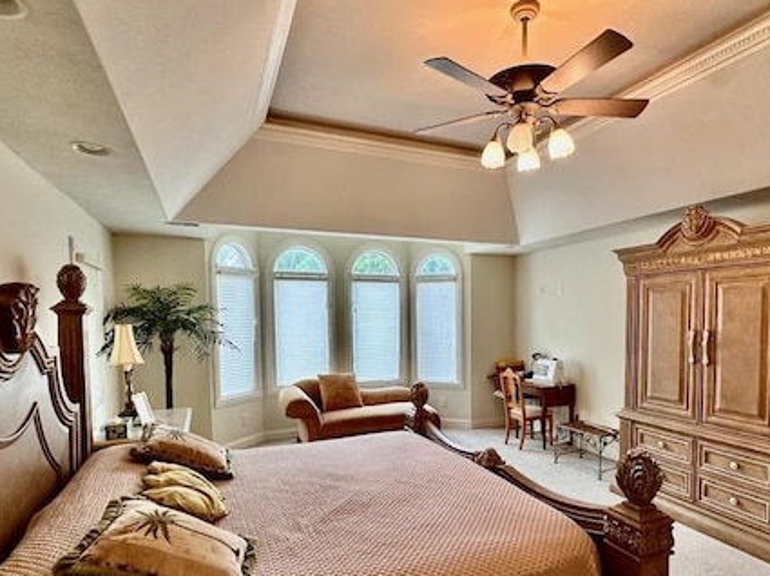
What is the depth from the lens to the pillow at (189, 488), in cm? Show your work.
Opposite edges: (141, 479), (228, 510)
True size across the view: about 36.5 cm
Size in pixels = sqrt((228 - 141)^2 + (510 - 479)^2) = 92 px
Focal length: about 490 px
Distance = focal length * true size / size in pixels = 490 * 36.5 / 92 = 194.4 cm
